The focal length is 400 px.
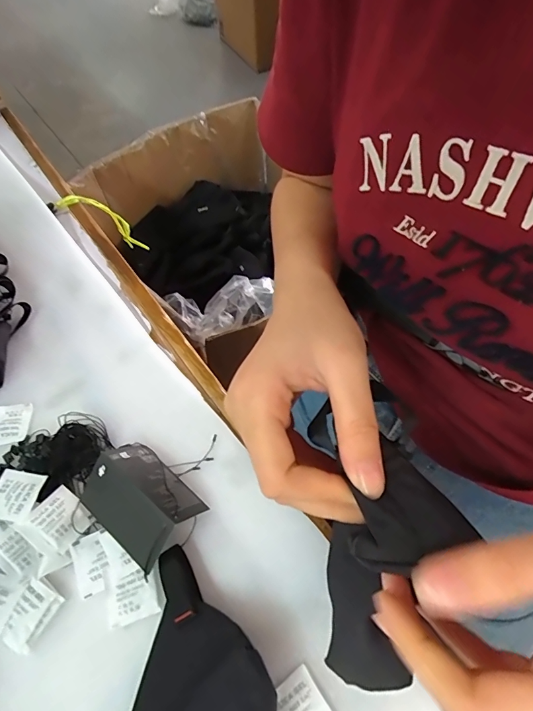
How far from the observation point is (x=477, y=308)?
216mm

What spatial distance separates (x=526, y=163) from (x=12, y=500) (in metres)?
0.413

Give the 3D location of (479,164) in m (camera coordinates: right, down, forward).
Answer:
(0.105, -0.094, 0.196)

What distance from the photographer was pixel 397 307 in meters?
0.257

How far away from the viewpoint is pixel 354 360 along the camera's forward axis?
184 mm

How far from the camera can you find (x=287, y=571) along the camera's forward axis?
31.0cm

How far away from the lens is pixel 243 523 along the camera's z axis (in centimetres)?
32.5

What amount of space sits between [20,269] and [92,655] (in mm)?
411

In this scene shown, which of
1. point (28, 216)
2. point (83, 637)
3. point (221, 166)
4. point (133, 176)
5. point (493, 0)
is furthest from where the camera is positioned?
point (221, 166)

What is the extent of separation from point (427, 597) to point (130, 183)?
1.011 metres

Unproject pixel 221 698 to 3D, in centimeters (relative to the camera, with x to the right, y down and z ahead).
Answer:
(-2.8, 20.9, 24.3)

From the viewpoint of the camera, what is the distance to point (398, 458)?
184 millimetres

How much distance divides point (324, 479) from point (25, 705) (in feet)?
0.974

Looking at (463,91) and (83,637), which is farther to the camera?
(83,637)

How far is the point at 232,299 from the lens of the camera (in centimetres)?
67.6

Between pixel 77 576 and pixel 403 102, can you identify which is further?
pixel 77 576

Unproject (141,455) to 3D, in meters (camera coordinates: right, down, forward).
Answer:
(-0.111, 0.089, 0.355)

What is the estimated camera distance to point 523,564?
0.135m

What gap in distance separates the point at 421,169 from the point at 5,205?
0.518 meters

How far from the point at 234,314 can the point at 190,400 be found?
0.320 m

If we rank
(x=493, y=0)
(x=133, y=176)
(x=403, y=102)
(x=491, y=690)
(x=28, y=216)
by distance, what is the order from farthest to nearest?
1. (x=133, y=176)
2. (x=28, y=216)
3. (x=403, y=102)
4. (x=493, y=0)
5. (x=491, y=690)

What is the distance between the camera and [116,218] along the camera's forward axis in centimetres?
63.2
